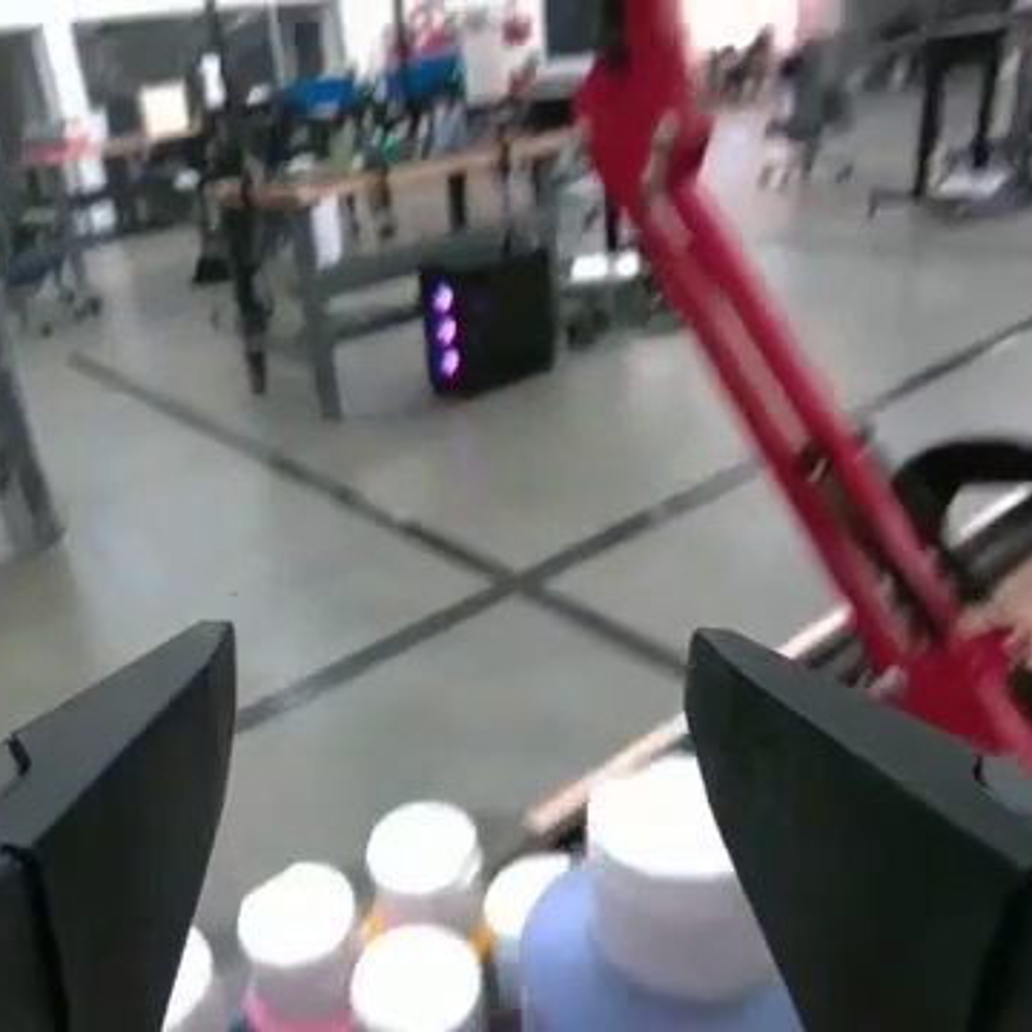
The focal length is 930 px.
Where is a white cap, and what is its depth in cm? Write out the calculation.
Position in the image: (417, 987)
Endpoints: (354, 978), (480, 978)
Size in pixels = 480 - 354 = 126 px
Actual size ≈ 2.6 cm
Depth = focal length * actual size / size in pixels = 930 * 2.6 / 126 = 19.2 cm
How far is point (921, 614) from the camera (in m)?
0.278
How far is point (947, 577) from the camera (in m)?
0.283
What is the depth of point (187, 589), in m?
2.414
